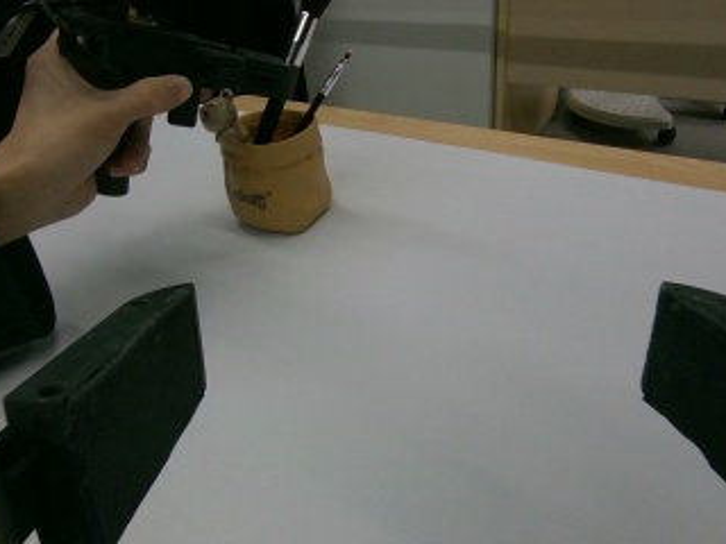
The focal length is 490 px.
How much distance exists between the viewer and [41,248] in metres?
0.426

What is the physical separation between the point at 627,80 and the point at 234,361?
55.33 inches

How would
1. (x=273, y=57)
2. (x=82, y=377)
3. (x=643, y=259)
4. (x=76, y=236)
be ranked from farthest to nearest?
(x=76, y=236), (x=273, y=57), (x=643, y=259), (x=82, y=377)

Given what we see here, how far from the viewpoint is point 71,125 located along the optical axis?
0.904ft

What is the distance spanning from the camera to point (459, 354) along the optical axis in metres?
0.273

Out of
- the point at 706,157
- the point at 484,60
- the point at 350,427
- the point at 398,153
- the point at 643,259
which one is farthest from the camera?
the point at 706,157

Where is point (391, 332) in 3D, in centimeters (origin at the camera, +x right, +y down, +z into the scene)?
(1.7, 3.6, 29.4)

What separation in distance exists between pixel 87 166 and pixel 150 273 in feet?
0.346

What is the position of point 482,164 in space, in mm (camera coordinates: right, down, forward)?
(110, -99, 450)

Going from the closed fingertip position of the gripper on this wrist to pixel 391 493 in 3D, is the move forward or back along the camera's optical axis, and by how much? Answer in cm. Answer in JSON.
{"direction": "forward", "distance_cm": 10.3}

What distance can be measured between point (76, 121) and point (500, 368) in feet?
0.882

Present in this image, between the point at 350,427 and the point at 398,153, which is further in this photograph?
the point at 398,153

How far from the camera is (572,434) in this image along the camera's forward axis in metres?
0.226

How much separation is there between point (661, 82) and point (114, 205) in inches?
53.49

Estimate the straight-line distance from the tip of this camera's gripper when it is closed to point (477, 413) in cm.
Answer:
15.1

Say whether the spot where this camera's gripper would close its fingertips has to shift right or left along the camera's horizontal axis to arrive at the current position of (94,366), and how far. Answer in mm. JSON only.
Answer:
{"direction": "left", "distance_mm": 48}

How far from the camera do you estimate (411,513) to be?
207 millimetres

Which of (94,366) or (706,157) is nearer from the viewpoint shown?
(94,366)

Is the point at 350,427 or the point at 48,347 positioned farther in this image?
the point at 48,347

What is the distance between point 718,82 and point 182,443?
1.461 meters

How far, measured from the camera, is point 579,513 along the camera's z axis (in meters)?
0.198

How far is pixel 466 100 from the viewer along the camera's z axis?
155.3 cm

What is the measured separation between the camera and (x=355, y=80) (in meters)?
1.701

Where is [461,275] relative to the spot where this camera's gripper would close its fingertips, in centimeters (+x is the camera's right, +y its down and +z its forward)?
(5.4, -0.4, 21.6)

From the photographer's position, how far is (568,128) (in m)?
1.907

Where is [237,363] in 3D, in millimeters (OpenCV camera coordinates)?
(-73, 53, 289)

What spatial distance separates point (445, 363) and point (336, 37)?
1.604 metres
